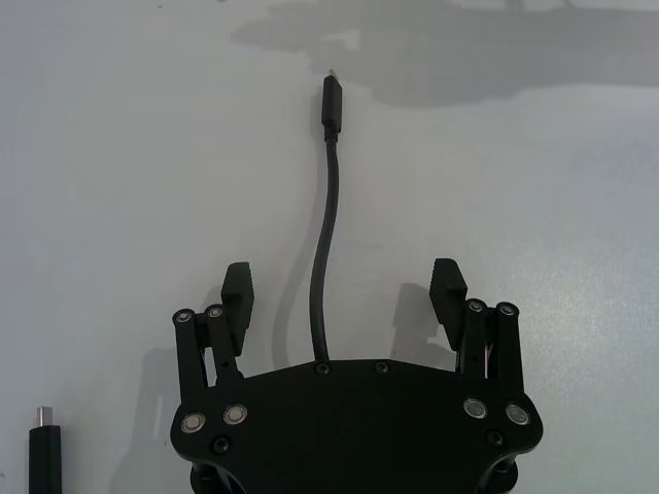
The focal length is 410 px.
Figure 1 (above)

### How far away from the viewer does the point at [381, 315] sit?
14.0 cm

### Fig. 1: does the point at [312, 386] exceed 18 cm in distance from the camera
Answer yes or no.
no

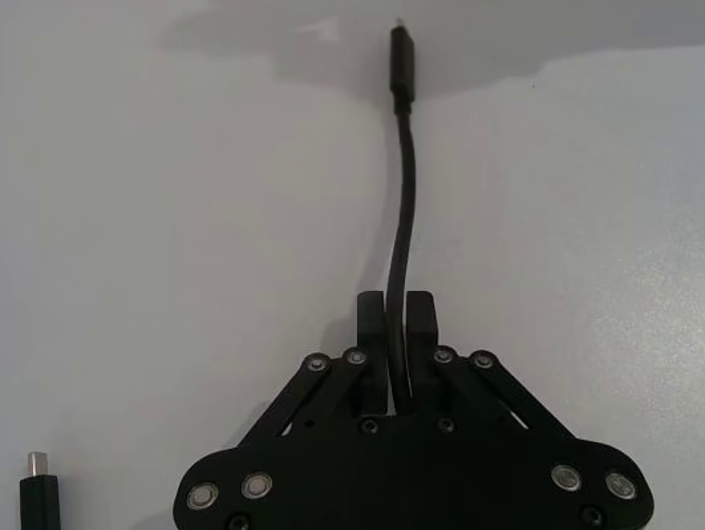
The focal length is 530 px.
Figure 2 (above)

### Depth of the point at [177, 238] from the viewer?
14.9 cm

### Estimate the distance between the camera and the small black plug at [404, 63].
17.8 cm

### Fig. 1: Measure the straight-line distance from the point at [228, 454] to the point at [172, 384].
4.8 cm

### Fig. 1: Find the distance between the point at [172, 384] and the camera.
11.9 cm

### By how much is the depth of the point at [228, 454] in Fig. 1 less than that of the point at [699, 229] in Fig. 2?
8.2 cm

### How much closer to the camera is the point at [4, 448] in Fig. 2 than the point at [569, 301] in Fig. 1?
3.5 cm

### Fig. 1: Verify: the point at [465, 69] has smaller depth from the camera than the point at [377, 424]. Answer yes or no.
no

